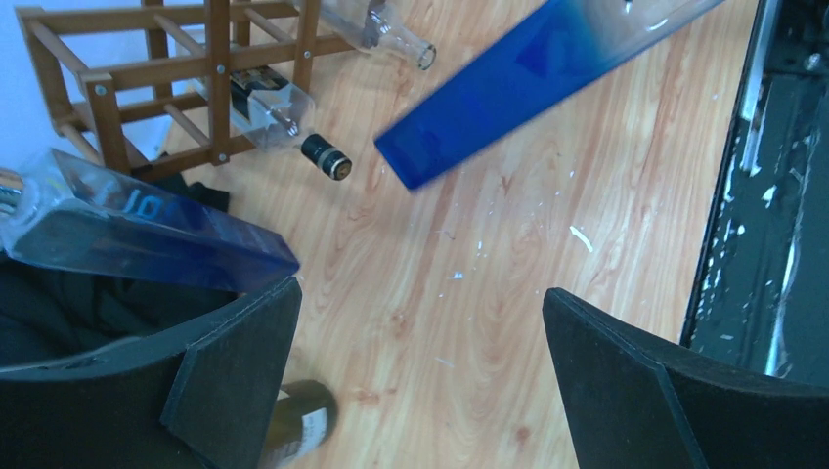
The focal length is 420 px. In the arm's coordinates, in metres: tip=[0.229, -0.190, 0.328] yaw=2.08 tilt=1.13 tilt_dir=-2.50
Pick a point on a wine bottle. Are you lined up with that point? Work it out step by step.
Wine bottle: pixel (303, 420)
Going straight down, the gripper lands at: (506, 326)
Offset right in the picture ~ -0.181 m
Offset up in the picture ~ -0.091 m
Picture right, in the arm's axes = (cos(yaw), sin(yaw)) = (cos(2.08), sin(2.08)) = (-0.487, 0.873)
Picture up, in the arm's axes = (-sin(yaw), cos(yaw)) = (-0.873, -0.487)
Move = offset right * picture right + offset up * picture up = -0.181 * (-0.487, 0.873) + (-0.091) * (-0.873, -0.487) = (0.168, -0.114) m
New position = tip + move = (0.229, -0.190) + (0.168, -0.114) = (0.397, -0.304) m
Length of the move = sqrt(0.168**2 + (-0.114)**2) = 0.203 m
Lined up (within 0.02 m)? 0.203 >= 0.02, so no
